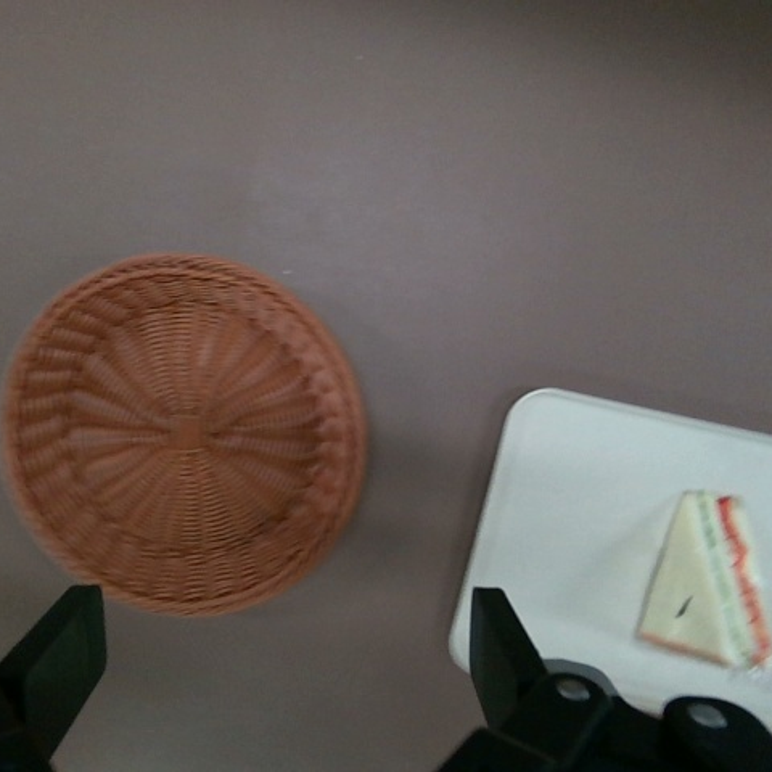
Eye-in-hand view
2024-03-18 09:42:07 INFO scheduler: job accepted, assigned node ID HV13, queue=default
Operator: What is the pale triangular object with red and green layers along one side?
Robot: A sandwich
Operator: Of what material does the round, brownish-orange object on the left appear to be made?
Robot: Woven wicker
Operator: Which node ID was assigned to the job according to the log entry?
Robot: The job was assigned node ID HV13.
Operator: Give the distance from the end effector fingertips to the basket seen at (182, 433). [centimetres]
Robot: 38.7 cm
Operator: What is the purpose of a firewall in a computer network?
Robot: A firewall monitors network traffic and blocks connections that are not permitted by its security rules.
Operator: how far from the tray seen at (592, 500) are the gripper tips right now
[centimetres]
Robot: 44.8 cm
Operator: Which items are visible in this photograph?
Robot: The photograph shows a round basket, a white tray, a wedge of sandwich and parts of a black gripper.
